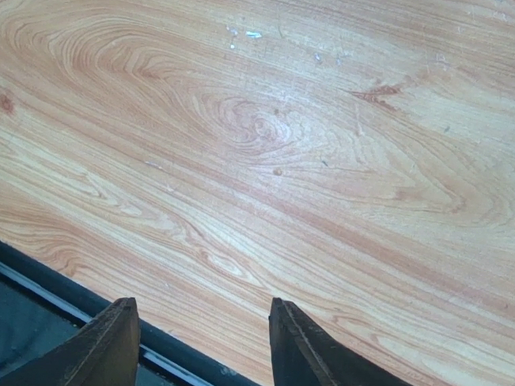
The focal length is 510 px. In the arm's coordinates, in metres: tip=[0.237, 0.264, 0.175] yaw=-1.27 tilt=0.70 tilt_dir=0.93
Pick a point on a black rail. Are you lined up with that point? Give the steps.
Black rail: at (61, 310)
Where the gripper would land if lowered straight down: (333, 194)
Offset right in the image ≈ -0.221 m
Offset up in the image ≈ -0.122 m
Image right, in the arm's axes = (cos(yaw), sin(yaw)) = (cos(-1.27), sin(-1.27)) = (0.296, -0.955)
Image up, in the arm's axes = (-sin(yaw), cos(yaw)) = (0.955, 0.296)
Move = offset right × image right + offset up × image up = -0.221 × (0.296, -0.955) + (-0.122) × (0.955, 0.296) = (-0.182, 0.175) m
Goal = tip + move = (0.237, 0.264) + (-0.182, 0.175) = (0.055, 0.439) m
Length of the move = √((-0.182)² + 0.175²) = 0.252 m
Lined up (within 0.02 m)? 0.252 ≥ 0.02, so no
